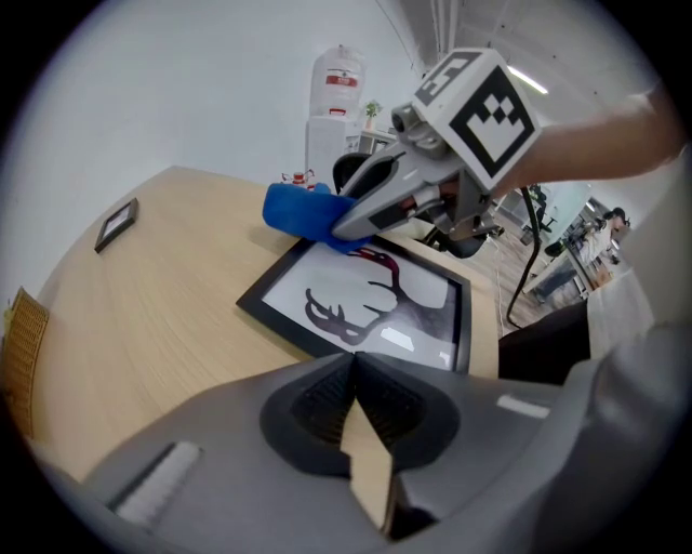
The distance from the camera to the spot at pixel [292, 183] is 91.0 centimeters.
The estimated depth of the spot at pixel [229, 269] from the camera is 15.4 centimeters.
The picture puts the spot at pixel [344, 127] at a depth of 79.5 centimeters.
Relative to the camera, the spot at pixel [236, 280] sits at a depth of 14.8 centimeters.
